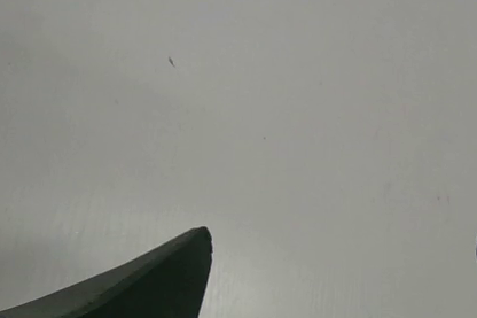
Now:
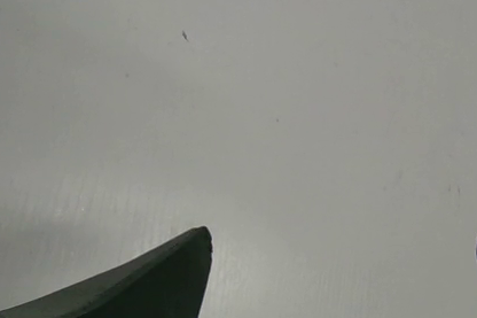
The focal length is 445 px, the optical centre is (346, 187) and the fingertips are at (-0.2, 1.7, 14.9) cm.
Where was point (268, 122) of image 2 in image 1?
[258, 140]
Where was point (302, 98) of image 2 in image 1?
[290, 116]
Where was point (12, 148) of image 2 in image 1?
[6, 177]
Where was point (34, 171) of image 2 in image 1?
[29, 198]
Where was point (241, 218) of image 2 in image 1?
[233, 234]
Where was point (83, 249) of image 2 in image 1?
[77, 272]
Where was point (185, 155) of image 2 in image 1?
[177, 176]
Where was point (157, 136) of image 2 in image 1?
[148, 159]
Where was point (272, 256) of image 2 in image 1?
[265, 270]
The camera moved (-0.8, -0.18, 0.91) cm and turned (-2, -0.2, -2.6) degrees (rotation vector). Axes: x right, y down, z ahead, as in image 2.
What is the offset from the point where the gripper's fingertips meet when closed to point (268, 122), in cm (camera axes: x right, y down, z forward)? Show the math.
Same point in image 1: (258, 140)
Lens distortion: small
Corrected for the turn = (258, 140) rotated by (2, 0.2, 2.6) degrees = (262, 120)
Shift in x = 262 - 268 = -6 px, too small to triangulate
Depth by eye: about 34.4 cm
Right of the camera = (x - centre x) * depth / focal length = (268 - 346) * 34.4 / 445 = -6.0 cm
Down from the camera = (y - centre y) * depth / focal length = (122 - 187) * 34.4 / 445 = -5.0 cm
From the fingertips = (right, down, depth) - fingertips = (-6.0, -5.0, 34.4) - (-0.2, 1.7, 14.9) = (-5.8, -6.7, 19.5) cm
If I closed now, would that point be between the fingertips? no
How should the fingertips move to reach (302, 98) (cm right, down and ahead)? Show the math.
Same point in image 1: (290, 116)
Lens distortion: small
Corrected for the turn = (290, 116) rotated by (2, 0.2, 2.6) degrees = (295, 98)
Shift in x = 295 - 302 = -7 px, too small to triangulate
Depth by eye: about 36.6 cm
Right of the camera = (x - centre x) * depth / focal length = (302 - 346) * 36.6 / 445 = -3.6 cm
Down from the camera = (y - centre y) * depth / focal length = (98 - 187) * 36.6 / 445 = -7.3 cm
From the fingertips = (right, down, depth) - fingertips = (-3.6, -7.3, 36.6) - (-0.2, 1.7, 14.9) = (-3.4, -9.0, 21.7) cm
If I closed now, would that point be between the fingertips? no
